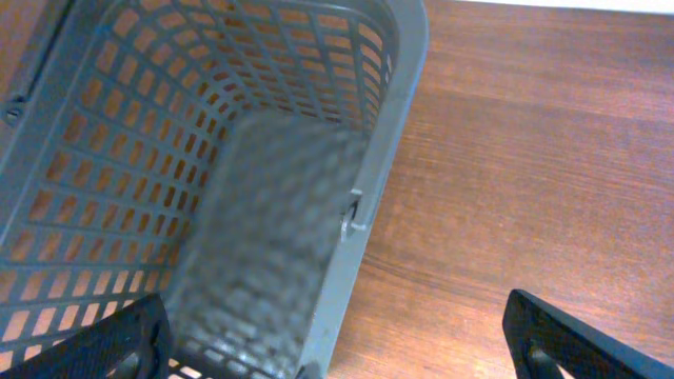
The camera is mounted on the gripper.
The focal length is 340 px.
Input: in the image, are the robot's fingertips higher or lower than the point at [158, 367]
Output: higher
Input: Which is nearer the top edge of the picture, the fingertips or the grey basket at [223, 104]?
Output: the grey basket at [223, 104]
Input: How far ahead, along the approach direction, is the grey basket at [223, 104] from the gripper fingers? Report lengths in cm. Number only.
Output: 41.7
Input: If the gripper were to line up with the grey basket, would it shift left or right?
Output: left
